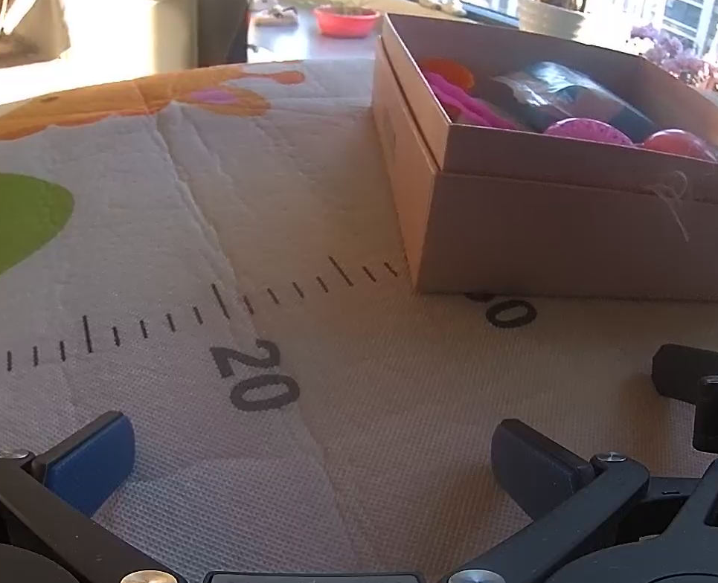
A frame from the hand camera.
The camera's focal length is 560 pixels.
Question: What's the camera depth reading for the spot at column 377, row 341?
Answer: roughly 0.192 m

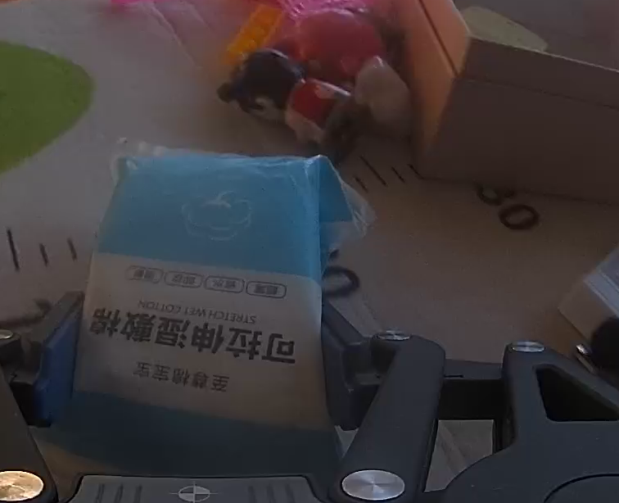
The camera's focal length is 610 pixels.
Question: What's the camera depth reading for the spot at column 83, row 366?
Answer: roughly 0.106 m

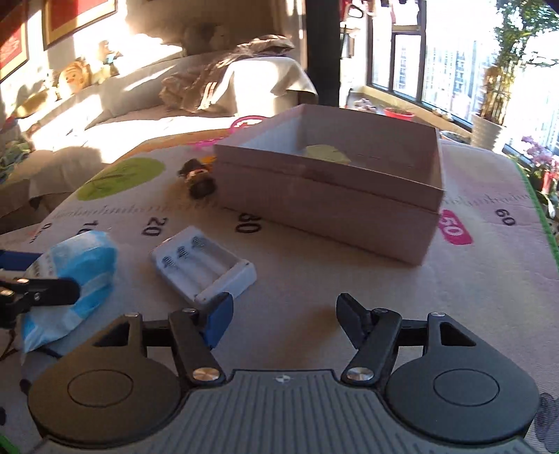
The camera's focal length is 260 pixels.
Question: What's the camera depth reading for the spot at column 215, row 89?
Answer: roughly 0.818 m

